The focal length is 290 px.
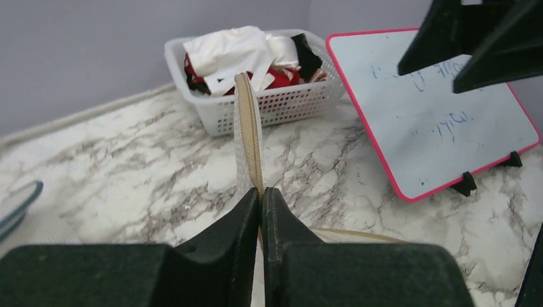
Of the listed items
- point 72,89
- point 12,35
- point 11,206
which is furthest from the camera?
point 72,89

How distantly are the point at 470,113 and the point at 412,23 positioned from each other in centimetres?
32.5

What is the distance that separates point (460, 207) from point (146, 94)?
2.139 feet

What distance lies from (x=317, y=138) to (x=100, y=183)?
0.39 metres

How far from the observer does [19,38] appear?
1.538 feet

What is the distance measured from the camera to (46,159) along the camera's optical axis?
48.7cm

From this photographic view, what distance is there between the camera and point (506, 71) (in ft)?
0.75

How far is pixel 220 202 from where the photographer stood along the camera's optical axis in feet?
1.46

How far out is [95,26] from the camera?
53.2 centimetres

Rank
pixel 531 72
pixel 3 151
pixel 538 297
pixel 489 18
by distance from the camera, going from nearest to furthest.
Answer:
1. pixel 531 72
2. pixel 489 18
3. pixel 538 297
4. pixel 3 151

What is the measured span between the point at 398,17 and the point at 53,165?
2.708 ft

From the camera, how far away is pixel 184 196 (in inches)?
17.65

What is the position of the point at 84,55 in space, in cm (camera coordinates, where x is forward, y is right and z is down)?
(54.5, -34.6, -18.1)

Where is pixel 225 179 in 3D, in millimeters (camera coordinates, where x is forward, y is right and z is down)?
(480, -75, 43)

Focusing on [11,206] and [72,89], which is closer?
[11,206]

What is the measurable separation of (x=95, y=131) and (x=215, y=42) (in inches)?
11.10

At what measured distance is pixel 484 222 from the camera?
45.1cm

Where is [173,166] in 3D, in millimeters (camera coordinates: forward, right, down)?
(494, -164, 23)

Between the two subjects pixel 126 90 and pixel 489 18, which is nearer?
pixel 489 18

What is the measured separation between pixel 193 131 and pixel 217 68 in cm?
12.7

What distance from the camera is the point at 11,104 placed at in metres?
0.51

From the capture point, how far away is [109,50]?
1.874 ft

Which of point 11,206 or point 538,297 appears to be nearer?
point 11,206
